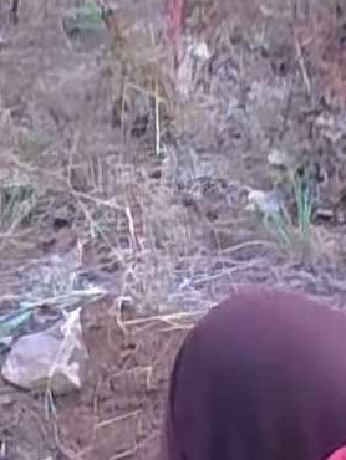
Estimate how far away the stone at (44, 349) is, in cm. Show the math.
Edge pixels: (73, 310), (72, 390)
Actual size: about 10.3 cm
Size in the image = sqrt((73 - 72)^2 + (390 - 310)^2) = 80 px
Focal length: about 850 px
Distance from the camera = focal length * actual size / size in the image = 850 * 10.3 / 80 = 109.4 cm
